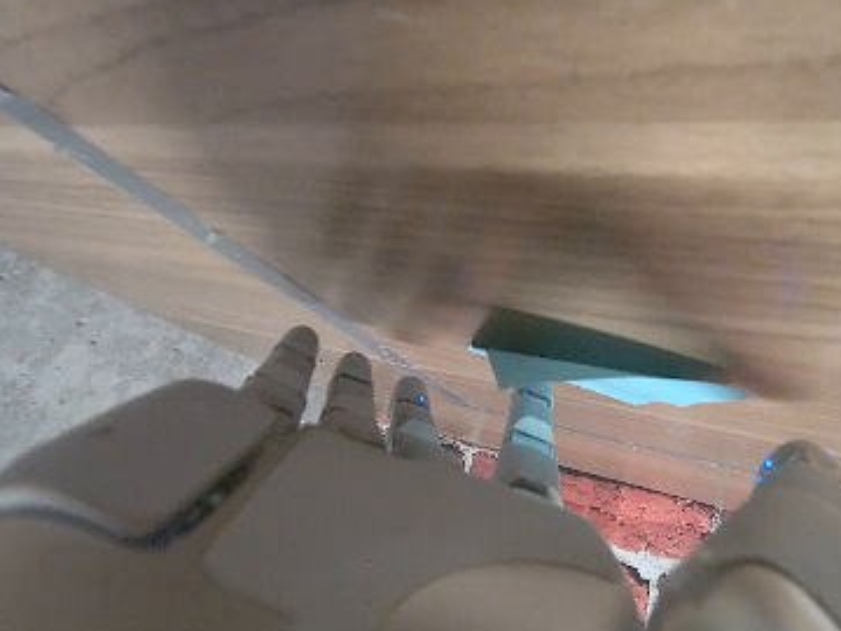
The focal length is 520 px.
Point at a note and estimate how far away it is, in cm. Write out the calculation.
Pixel: (601, 358)
Edge pixels: (470, 341), (745, 396)
Size in pixels = sqrt((745 - 470)**2 + (396 - 341)**2) = 280 px
True size ~ 9.5 cm
Distance = focal length * true size / size in pixels = 520 * 9.5 / 280 = 17.6 cm
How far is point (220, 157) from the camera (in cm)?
11.5
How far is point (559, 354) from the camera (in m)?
0.18
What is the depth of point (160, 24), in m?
0.08
